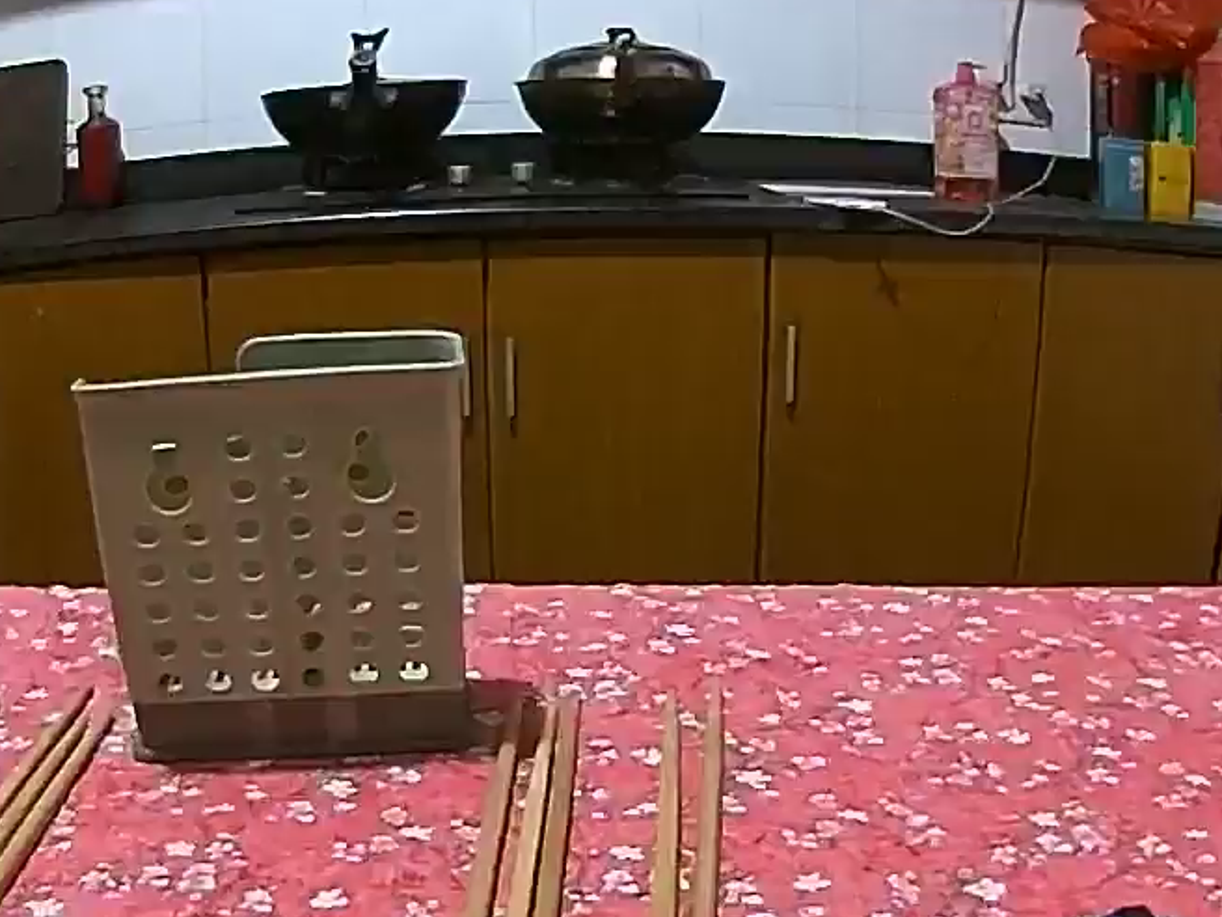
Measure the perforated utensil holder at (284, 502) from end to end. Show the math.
True span ≈ 16.0 cm
Edges: (269, 337), (286, 758)
Span in the image = sqrt((286 - 269)^2 + (758 - 337)^2) = 421 px
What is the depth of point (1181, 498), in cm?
169.2
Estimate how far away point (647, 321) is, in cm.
152.7
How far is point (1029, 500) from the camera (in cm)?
167.2
